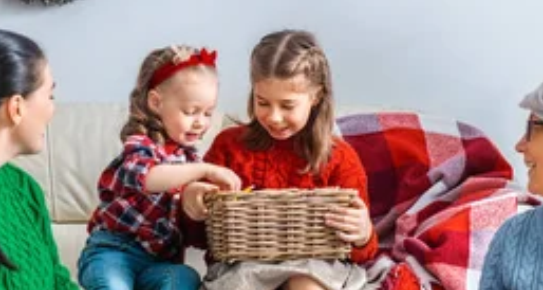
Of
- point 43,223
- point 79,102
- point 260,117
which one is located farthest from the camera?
point 79,102

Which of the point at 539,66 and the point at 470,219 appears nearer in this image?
the point at 470,219

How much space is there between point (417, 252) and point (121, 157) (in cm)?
70

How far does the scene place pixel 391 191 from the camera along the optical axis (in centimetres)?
343

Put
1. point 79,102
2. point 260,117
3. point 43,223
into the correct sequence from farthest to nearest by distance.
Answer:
point 79,102
point 260,117
point 43,223

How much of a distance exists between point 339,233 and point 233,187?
0.26m

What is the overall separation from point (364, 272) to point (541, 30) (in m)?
1.45

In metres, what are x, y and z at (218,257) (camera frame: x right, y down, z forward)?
(-0.11, 0.23, 2.84)

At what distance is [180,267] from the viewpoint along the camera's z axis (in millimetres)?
2949

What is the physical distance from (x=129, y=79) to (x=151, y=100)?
39.1 inches

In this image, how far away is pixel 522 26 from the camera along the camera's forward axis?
4074mm

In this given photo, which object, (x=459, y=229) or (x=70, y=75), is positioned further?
(x=70, y=75)

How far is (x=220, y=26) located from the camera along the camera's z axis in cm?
415

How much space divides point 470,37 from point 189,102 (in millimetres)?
1288

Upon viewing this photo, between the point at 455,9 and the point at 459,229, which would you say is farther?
the point at 455,9

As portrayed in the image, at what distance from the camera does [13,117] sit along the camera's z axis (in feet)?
7.83

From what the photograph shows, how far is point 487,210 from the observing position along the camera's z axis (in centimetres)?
311

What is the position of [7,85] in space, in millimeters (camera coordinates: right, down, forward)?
(-454, -101, 2371)

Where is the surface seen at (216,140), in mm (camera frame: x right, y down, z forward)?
(-126, -9, 3137)

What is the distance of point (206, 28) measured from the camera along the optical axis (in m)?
4.15

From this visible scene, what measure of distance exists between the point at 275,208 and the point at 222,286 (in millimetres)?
202

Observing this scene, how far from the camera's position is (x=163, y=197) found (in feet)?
9.94

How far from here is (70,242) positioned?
3.59 metres
